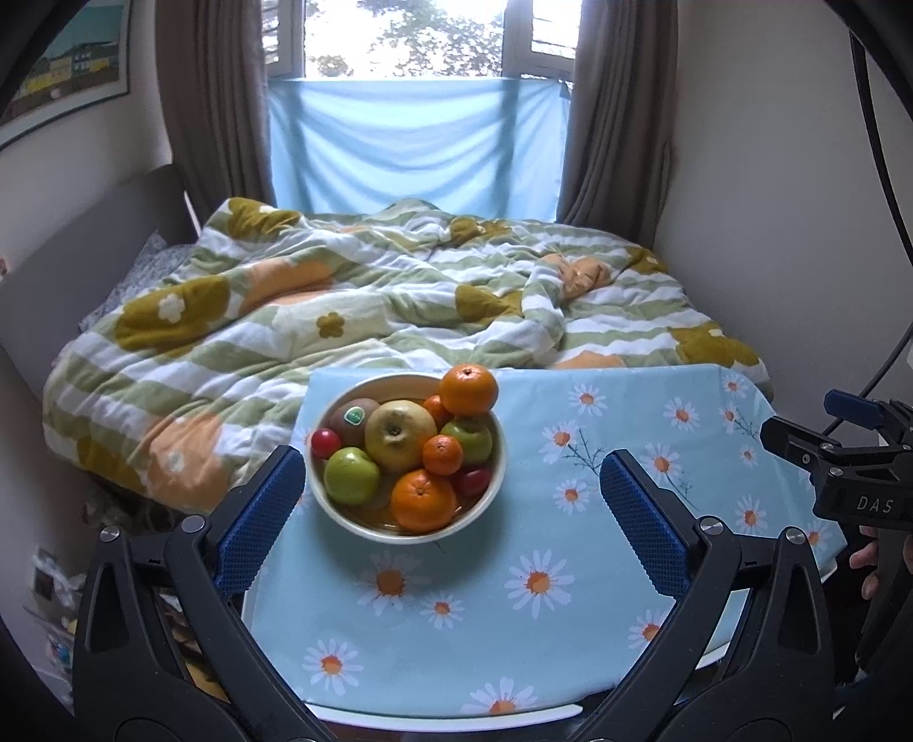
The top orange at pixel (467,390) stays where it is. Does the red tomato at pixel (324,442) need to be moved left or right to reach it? Right.
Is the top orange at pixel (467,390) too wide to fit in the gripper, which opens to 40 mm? Yes.
